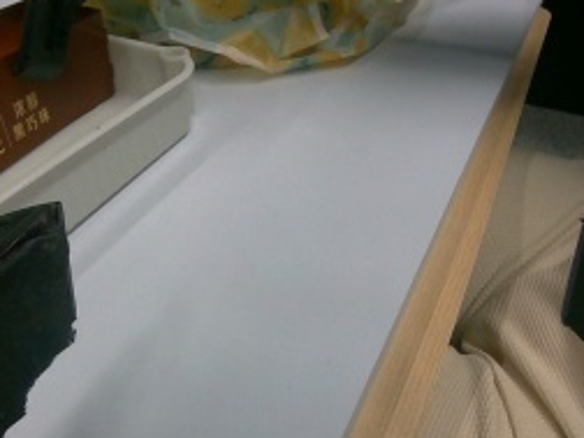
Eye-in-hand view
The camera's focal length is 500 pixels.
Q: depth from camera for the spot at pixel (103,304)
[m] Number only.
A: 0.195
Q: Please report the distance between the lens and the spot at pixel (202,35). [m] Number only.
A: 0.319
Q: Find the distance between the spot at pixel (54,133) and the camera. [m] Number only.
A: 0.276
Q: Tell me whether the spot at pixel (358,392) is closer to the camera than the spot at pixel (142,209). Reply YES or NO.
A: YES
